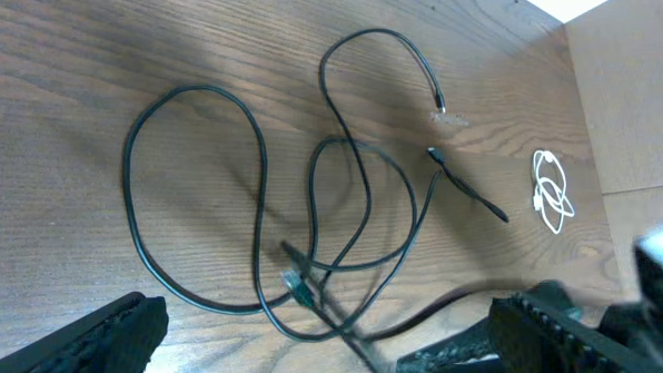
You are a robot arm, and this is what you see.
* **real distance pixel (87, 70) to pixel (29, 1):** 56mm
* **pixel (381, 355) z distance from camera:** 364mm
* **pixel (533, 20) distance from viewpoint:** 747mm
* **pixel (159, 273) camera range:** 263mm
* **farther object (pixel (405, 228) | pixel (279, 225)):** Pixel (405, 228)
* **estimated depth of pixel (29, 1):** 247mm
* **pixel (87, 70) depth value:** 260mm
